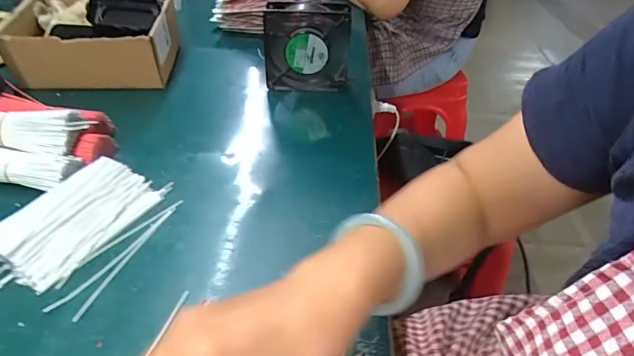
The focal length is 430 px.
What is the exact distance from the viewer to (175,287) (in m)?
0.375

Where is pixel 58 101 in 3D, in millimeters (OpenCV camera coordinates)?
(-376, -112, 611)

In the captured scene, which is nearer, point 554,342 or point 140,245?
point 554,342

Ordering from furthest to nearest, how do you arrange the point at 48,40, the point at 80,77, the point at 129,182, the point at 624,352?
the point at 80,77
the point at 48,40
the point at 129,182
the point at 624,352

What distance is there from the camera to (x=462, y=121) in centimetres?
133.5

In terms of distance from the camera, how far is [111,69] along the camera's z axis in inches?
24.18

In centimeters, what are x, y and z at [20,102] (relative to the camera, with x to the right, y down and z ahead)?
(-38.0, -9.6, 53.7)

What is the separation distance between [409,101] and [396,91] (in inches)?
3.47

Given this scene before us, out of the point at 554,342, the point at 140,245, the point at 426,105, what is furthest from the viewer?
the point at 426,105

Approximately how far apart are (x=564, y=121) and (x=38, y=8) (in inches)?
29.51

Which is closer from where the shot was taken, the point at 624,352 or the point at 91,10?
the point at 624,352

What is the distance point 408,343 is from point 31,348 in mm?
312

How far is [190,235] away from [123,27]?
0.386m

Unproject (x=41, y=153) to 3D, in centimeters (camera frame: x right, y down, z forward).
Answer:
(-30.6, -2.8, 46.8)

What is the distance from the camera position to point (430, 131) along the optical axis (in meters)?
1.657

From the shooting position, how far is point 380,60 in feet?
3.538

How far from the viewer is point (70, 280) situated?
1.239 ft

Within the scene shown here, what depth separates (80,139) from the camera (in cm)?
48.6

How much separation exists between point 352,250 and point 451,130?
46.25 inches

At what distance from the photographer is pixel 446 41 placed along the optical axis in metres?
1.071

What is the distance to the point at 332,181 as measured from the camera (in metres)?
0.494

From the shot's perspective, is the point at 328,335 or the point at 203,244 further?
the point at 203,244

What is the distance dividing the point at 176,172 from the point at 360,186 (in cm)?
21.3
